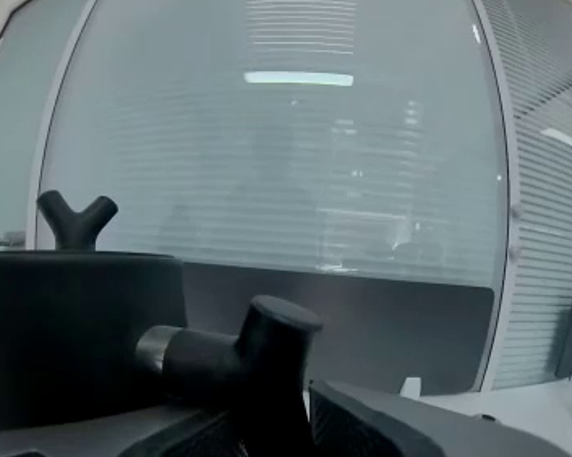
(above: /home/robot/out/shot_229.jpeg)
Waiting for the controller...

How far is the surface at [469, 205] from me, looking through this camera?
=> 46.2 cm
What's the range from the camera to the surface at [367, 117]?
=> 49.4 cm
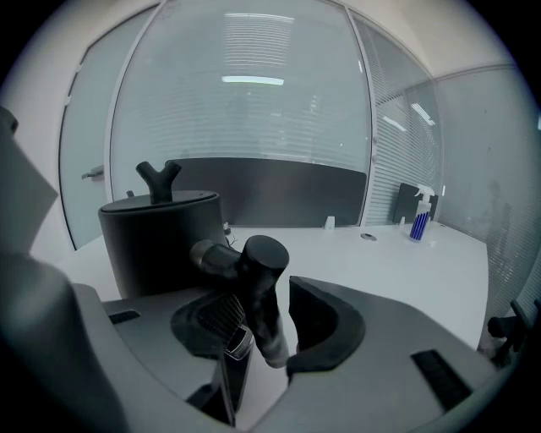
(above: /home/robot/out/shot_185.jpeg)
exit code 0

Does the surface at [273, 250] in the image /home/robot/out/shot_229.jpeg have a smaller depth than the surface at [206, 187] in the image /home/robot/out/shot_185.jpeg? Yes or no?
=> no
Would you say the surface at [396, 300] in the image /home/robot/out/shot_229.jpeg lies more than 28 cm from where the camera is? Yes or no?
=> yes
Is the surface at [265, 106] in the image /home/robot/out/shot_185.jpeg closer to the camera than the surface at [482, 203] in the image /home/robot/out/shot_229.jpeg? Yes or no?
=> yes
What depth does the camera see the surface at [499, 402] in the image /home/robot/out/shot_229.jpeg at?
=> 35.4 cm
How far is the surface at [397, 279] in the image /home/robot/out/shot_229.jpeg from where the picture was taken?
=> 46.4 cm
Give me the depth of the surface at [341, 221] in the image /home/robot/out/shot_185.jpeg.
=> 51.6 cm
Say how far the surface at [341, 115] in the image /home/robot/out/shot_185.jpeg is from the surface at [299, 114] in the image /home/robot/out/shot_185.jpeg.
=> 19.1 cm
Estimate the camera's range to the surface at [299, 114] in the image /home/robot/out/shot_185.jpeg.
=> 40.5 cm
